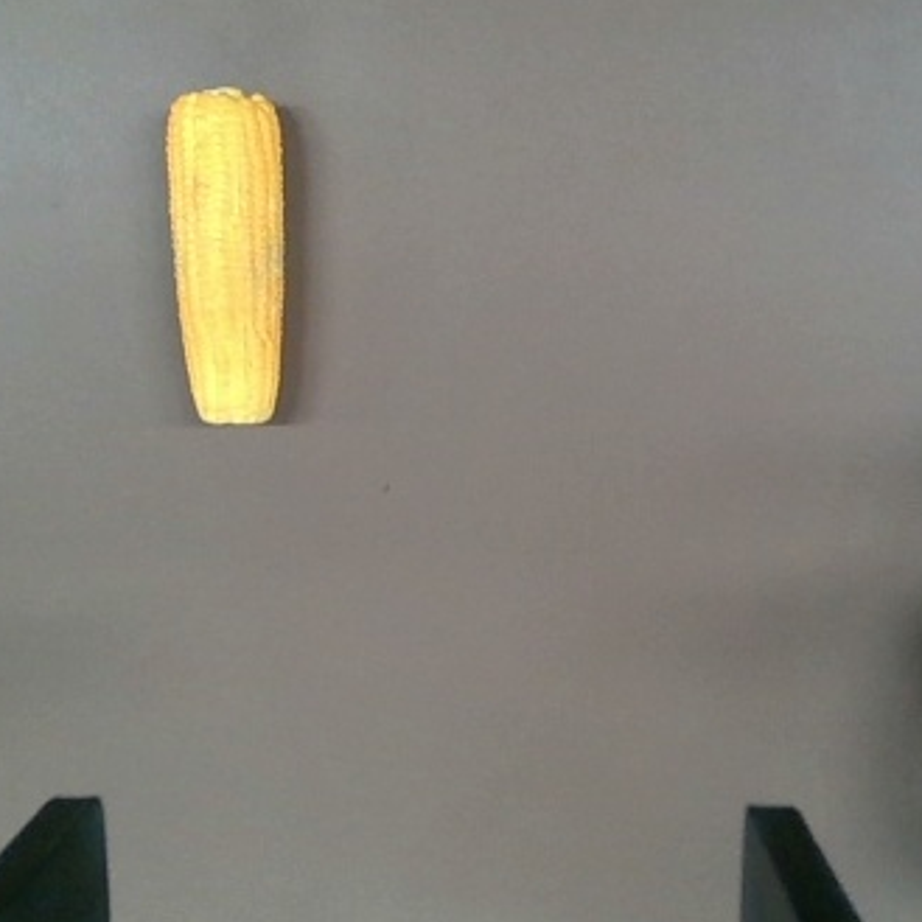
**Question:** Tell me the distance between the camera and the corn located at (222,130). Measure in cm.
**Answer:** approx. 48.3 centimetres

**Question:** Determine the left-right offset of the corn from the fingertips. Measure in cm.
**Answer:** 11.2 centimetres to the left

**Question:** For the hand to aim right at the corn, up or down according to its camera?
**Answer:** up

